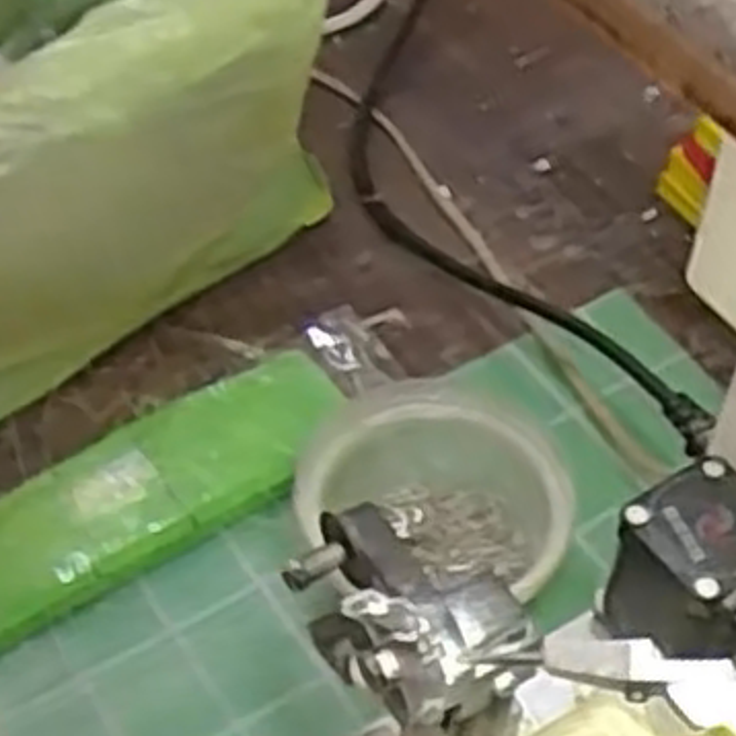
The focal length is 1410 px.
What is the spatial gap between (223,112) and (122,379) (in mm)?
118

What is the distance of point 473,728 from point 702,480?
104mm

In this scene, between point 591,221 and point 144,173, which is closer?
point 144,173

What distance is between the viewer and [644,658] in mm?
324

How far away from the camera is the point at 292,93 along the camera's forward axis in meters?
0.590

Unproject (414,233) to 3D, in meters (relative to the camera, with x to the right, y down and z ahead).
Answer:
(0.021, -0.061, 0.651)

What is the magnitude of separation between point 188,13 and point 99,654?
0.250 m

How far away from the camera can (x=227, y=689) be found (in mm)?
509

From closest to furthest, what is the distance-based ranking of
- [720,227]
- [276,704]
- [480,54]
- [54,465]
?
1. [720,227]
2. [276,704]
3. [54,465]
4. [480,54]

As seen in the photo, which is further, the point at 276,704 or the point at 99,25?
the point at 99,25

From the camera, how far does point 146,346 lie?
1.976ft

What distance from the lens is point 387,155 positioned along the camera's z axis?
26.70 inches

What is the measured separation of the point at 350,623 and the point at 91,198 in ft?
0.769

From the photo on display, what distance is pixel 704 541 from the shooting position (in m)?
0.419

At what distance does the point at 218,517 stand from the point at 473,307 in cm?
15.8

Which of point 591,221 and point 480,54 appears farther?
point 480,54

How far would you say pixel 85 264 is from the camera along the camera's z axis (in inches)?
22.15

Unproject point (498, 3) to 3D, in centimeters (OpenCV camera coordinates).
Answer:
(6.5, -18.1, 72.8)

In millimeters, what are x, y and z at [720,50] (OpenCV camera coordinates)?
(42, -38, 174)

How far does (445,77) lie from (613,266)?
0.452ft

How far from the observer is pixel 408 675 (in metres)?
0.359

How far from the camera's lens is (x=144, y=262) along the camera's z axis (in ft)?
1.909

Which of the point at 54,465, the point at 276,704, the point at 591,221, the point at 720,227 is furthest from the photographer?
the point at 591,221
